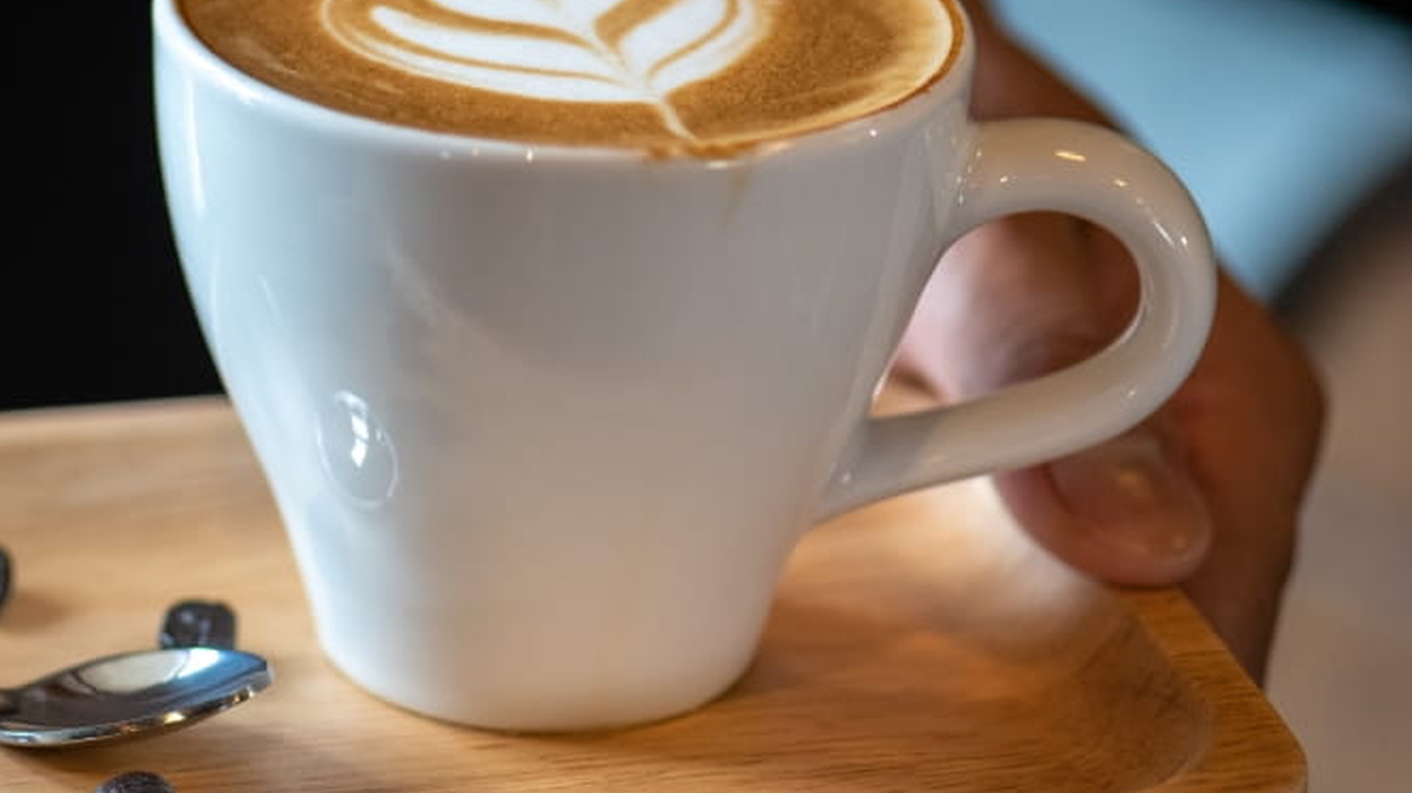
### What distance is the white ceramic cup at (613, 363) from the camera at in inches? A rough figure will do. Spell it out.
Seventeen inches

